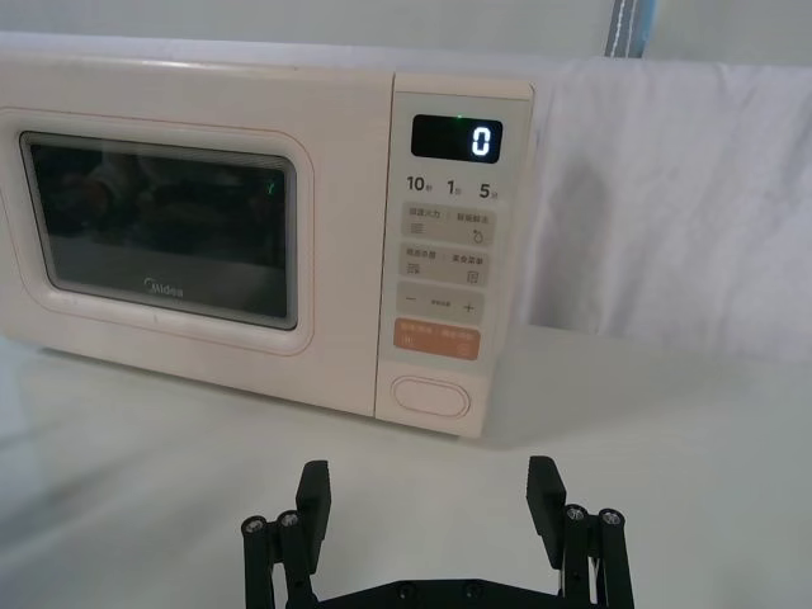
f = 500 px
the display at (x=454, y=138) how wide
In millimetres, please.
Answer: Roughly 24mm.
please estimate depth for the orange button at (x=452, y=341)
In millimetres, please.
Answer: The depth is 337mm.
Depth estimate for the display at (x=454, y=138), please. In millimetres, please.
Answer: I'd say 290mm.
Tell me how long the display at (x=454, y=138) is, end to end. In millimetres, please.
Answer: My estimate is 51mm.
